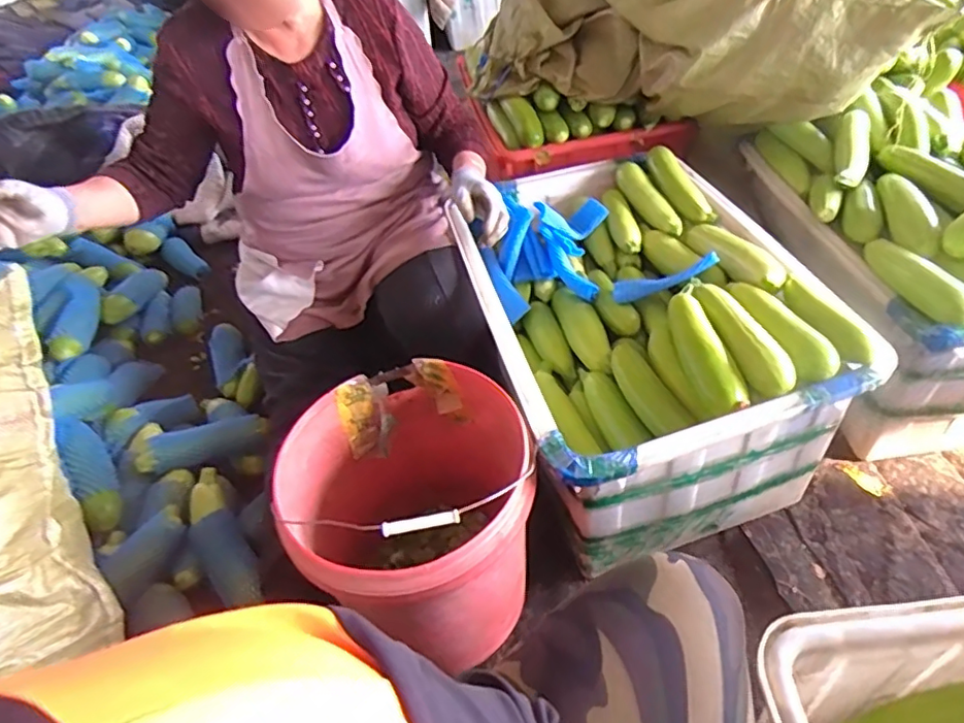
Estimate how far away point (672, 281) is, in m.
0.96
